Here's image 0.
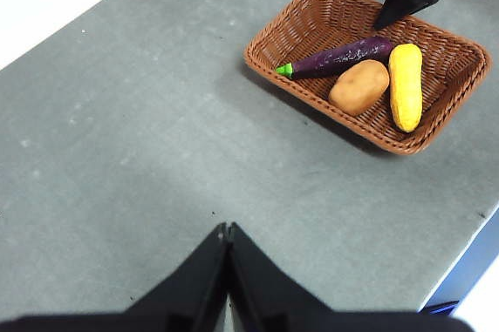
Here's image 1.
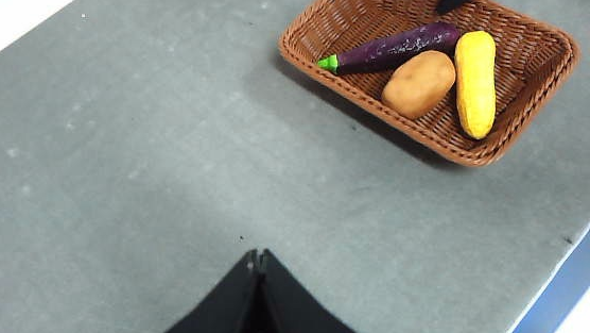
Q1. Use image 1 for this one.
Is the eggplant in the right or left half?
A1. right

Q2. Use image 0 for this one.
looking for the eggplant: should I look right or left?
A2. right

